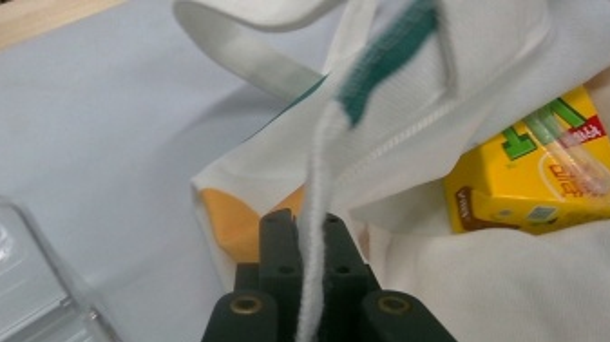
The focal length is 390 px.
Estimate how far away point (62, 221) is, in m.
0.19
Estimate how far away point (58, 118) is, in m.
0.22
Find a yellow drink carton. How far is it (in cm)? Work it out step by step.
Location: (540, 172)
Edges: (504, 130), (551, 230)
Size in the image = √((551 − 504)² + (230 − 130)²) = 110 px
Actual size ≈ 5.1 cm
Depth = focal length × actual size ÷ size in the image = 390 × 5.1 ÷ 110 = 18.1 cm
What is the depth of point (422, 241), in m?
0.19
